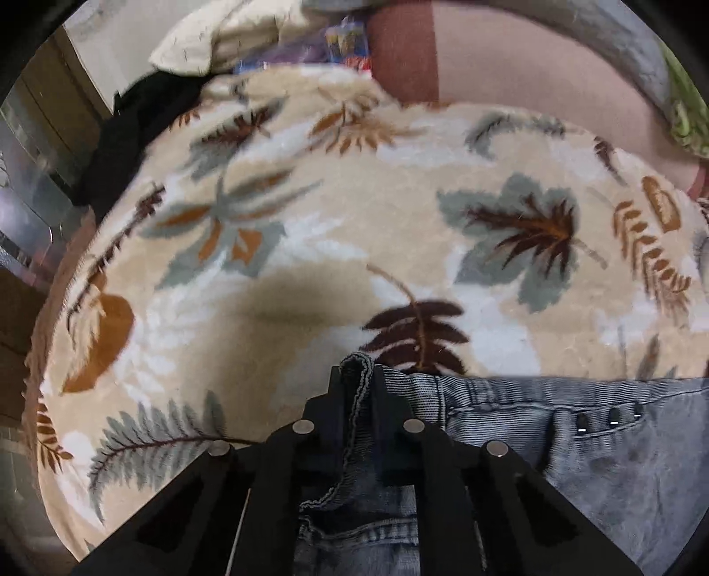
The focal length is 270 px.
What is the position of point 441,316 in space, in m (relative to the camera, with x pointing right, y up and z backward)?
(0.053, -0.007, -0.158)

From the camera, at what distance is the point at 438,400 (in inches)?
5.06

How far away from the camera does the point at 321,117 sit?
24.6 cm

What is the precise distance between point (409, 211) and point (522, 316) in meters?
0.112

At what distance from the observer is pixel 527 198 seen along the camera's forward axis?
0.193 metres

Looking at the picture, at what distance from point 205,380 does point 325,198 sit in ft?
0.537

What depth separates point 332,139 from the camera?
24.8cm

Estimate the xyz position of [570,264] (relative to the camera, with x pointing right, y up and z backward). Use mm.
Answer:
(171, 32, -161)

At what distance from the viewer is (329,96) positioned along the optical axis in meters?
0.268

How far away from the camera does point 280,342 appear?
0.158 meters

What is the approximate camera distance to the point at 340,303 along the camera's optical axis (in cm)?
16.6

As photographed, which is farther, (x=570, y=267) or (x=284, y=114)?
(x=284, y=114)

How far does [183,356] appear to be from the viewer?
159mm

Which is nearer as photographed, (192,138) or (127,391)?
(127,391)

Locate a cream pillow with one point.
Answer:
[231,31]

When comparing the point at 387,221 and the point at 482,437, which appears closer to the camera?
the point at 482,437

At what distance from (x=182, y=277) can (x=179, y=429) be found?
11.7cm

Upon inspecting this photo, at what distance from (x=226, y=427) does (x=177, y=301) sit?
10.3 centimetres

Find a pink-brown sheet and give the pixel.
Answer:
[509, 71]
